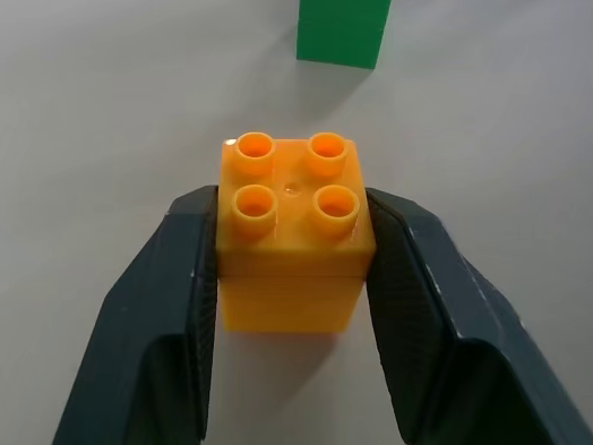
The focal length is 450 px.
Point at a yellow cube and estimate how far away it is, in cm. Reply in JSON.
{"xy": [292, 237], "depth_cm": 8.5}
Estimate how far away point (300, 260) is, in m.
0.085
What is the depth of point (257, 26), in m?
0.190
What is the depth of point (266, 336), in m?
0.100
